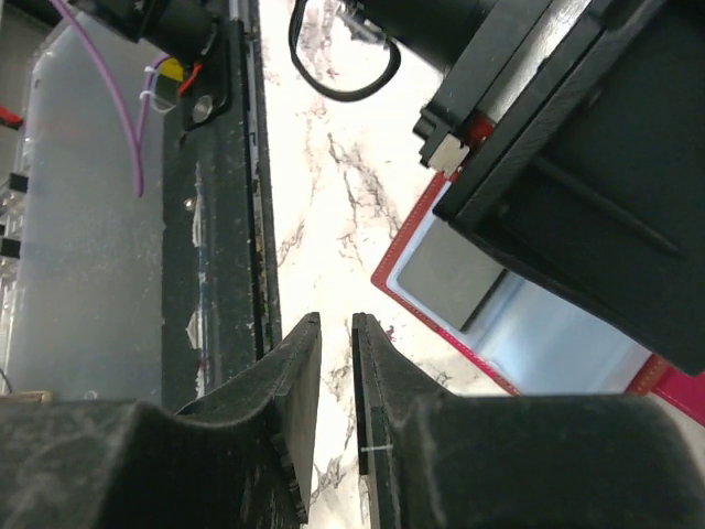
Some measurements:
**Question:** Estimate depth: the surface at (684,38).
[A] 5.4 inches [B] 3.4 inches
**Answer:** B

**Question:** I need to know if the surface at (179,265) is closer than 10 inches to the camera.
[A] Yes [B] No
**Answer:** B

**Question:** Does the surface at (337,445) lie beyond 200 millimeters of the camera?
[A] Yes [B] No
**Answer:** A

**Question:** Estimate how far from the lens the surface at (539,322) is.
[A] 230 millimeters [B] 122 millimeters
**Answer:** A

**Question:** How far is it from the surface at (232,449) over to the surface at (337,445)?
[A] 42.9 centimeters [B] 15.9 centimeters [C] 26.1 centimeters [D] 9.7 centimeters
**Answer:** C

